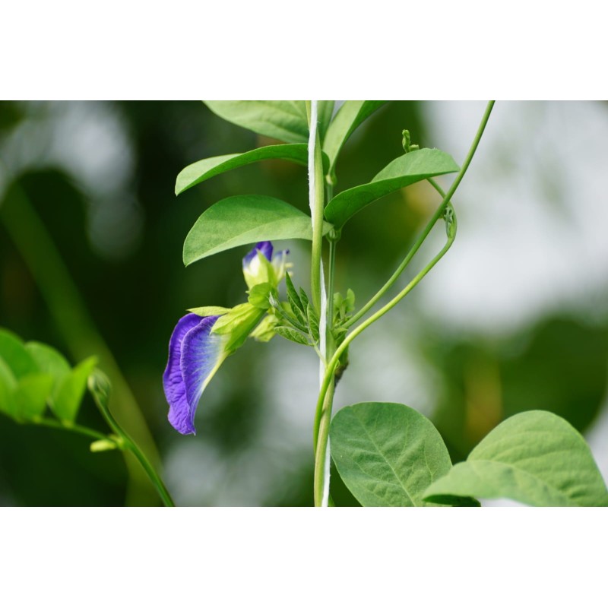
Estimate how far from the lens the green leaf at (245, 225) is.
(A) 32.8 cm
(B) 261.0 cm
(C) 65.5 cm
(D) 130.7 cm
(A)
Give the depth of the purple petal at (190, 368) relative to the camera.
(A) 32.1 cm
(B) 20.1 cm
(A)
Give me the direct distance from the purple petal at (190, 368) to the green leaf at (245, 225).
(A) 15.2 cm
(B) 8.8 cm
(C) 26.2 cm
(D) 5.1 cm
(D)
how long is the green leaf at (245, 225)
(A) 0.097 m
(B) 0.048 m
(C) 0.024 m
(B)
